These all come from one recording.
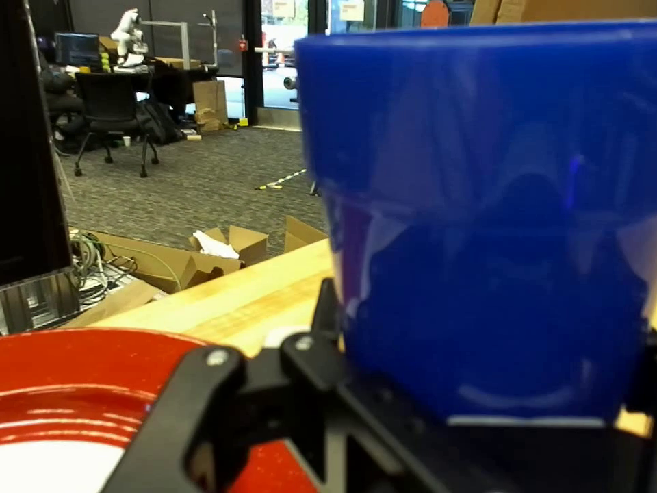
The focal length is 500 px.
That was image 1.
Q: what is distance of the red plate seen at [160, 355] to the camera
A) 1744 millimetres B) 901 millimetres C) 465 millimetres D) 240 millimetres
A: D
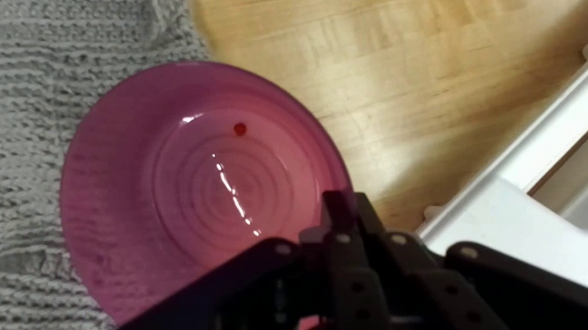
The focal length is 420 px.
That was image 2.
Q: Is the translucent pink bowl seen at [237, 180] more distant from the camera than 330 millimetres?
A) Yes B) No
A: B
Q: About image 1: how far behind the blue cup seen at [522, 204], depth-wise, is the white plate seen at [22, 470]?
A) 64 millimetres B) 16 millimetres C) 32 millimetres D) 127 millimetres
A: D
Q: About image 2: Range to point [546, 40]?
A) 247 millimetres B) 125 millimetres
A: A
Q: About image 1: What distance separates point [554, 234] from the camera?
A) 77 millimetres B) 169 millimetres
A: A
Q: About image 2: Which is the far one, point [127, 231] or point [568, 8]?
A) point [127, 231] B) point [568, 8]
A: B
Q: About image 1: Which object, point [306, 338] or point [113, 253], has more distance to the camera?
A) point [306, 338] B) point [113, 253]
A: B
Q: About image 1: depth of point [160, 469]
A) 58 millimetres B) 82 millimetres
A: B
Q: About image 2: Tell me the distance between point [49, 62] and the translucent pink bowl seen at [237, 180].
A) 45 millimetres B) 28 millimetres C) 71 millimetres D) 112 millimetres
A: D
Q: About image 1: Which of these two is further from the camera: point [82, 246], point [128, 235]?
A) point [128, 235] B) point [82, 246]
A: A
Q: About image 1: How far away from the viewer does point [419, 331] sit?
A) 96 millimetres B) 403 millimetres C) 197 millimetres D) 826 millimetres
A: A
